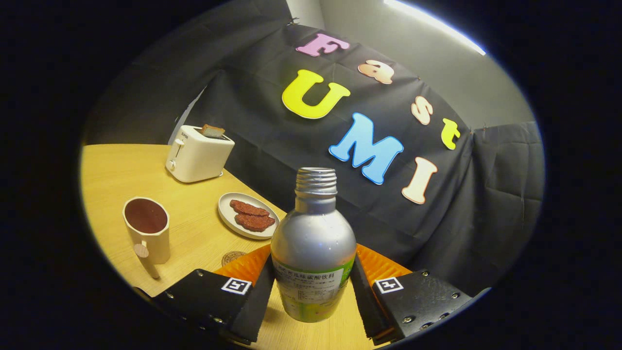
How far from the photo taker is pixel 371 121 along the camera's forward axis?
0.710 m

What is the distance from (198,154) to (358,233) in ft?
2.600

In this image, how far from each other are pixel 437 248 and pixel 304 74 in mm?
1288

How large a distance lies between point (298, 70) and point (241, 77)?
333 mm

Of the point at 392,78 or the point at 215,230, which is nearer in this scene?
the point at 215,230

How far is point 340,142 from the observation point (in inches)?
28.30

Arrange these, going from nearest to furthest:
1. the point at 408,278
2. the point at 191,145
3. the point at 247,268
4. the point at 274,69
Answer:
the point at 408,278, the point at 247,268, the point at 191,145, the point at 274,69

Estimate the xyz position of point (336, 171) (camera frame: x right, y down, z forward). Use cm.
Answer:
(10.2, -5.1, 73.4)

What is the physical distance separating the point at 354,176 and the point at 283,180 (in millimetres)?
336

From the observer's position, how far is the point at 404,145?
729mm

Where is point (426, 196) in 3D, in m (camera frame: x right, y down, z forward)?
(0.650, 0.101, 0.754)

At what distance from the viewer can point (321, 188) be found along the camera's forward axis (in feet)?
0.306

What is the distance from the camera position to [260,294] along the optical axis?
6.6 cm

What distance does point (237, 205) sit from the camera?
15.95 inches

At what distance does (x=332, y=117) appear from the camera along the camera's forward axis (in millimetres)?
704

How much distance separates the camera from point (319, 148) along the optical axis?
720mm

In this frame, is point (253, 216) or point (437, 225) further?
point (437, 225)

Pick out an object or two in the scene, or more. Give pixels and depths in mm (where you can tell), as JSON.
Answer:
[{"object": "cream cup", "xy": [147, 228]}, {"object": "silver metal bottle", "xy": [313, 243], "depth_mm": 87}, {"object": "cream toaster", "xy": [198, 154], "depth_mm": 355}, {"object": "wooden table", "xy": [195, 234], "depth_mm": 244}, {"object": "white plate", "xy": [227, 203], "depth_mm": 391}, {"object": "small round brown coaster", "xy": [233, 256]}]
